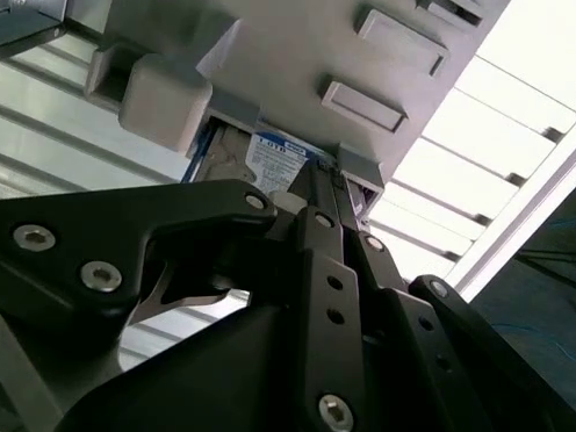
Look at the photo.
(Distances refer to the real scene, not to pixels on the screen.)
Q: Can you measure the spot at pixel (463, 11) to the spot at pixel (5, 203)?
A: 26.4 cm.
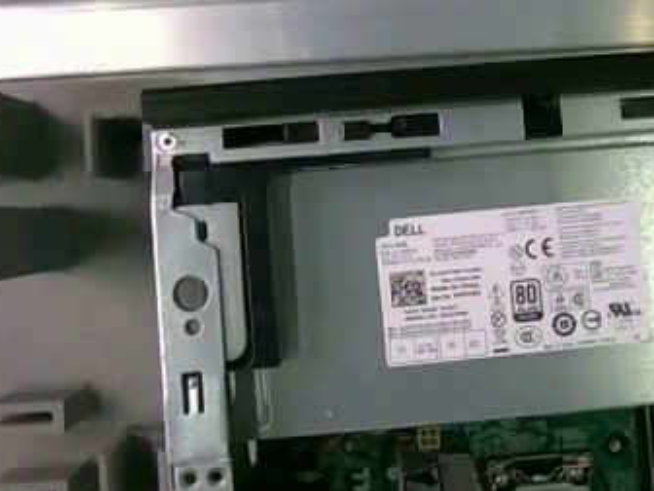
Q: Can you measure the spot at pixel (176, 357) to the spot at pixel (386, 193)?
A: 7.3 cm.
